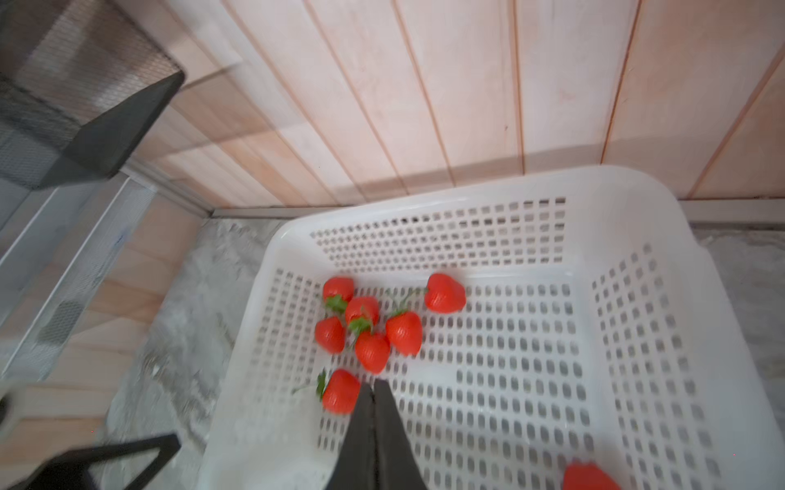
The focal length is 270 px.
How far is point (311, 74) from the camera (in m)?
0.29
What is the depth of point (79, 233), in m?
0.47
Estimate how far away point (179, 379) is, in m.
0.48
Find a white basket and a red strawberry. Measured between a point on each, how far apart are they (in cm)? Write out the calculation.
White basket: at (590, 359), depth ≈ 22.4 cm
Red strawberry: at (331, 332), depth ≈ 32.0 cm
Gap across the image ≈ 22.8 cm
Depth gap = 32.0 - 22.4 = 9.6 cm
Straight-line distance = √(gap across the image² + depth gap²) = √(22.8² + 9.6²) = 24.7 cm
